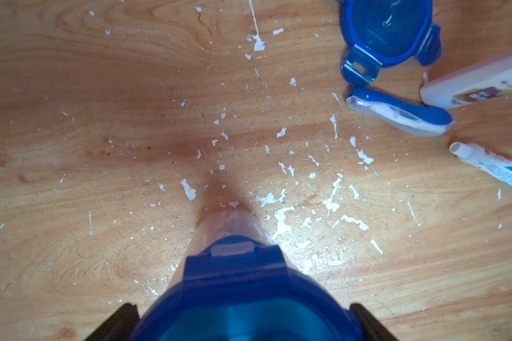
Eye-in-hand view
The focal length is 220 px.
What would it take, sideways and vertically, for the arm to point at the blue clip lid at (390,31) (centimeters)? right by 13.5 / up by 11.9
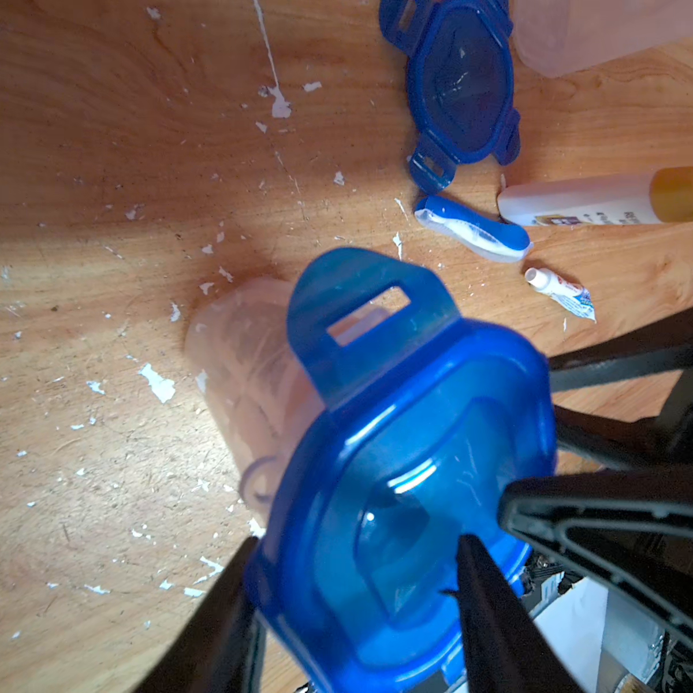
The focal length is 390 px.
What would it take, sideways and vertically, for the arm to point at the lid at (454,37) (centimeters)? right by 5.1 / up by 13.1
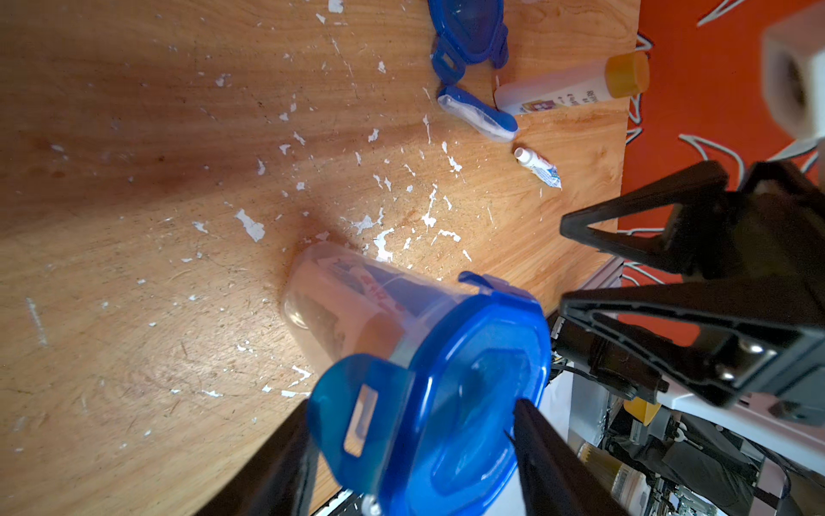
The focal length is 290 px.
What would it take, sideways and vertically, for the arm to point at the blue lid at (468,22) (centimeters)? right by 4.3 / up by 13.7
